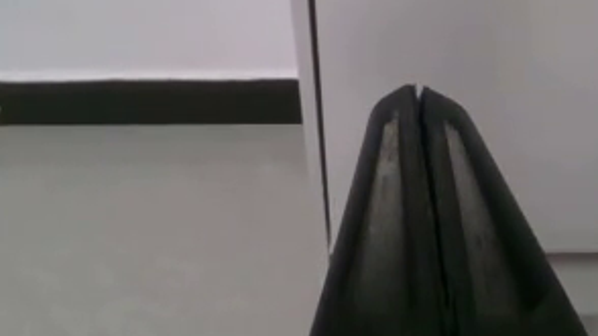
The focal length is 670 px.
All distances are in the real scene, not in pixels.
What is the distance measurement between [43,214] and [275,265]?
0.717 ft

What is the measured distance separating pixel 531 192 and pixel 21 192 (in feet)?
1.525

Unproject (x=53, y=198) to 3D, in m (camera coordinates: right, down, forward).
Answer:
(-0.223, 0.027, 0.631)

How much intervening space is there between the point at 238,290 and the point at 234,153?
0.449 feet

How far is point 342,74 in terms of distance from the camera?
31.9 cm

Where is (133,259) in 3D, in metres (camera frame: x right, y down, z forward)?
(-0.141, 0.079, 0.591)

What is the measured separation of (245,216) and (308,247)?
0.212 ft

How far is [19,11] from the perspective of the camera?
576 millimetres

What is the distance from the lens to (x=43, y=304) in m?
0.576

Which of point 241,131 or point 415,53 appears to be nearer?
point 415,53

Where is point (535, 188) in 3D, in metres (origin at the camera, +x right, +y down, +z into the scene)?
(0.144, 0.013, 0.390)

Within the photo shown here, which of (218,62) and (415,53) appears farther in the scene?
(218,62)

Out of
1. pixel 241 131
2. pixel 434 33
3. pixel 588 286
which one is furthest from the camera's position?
pixel 241 131

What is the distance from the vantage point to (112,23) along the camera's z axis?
0.579 metres

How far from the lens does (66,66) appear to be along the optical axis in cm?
61.7

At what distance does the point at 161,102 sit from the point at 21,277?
0.635 ft

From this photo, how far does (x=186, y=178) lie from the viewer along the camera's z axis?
0.631 metres

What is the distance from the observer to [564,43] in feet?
0.983

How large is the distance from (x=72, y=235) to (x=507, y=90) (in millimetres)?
428

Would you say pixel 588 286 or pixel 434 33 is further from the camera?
pixel 588 286

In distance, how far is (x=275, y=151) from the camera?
25.13 inches

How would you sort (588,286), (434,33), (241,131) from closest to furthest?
1. (434,33)
2. (588,286)
3. (241,131)

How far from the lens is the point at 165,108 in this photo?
64.2 cm
